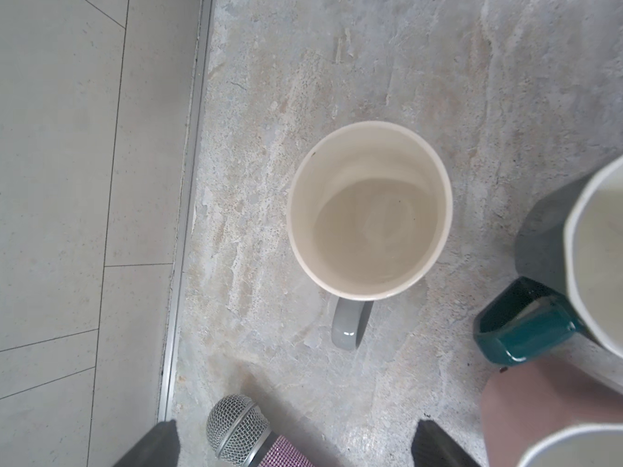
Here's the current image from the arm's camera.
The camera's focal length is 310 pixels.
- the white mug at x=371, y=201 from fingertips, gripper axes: right by 64 millimetres, then up by 13 millimetres, then forward by 181 millimetres
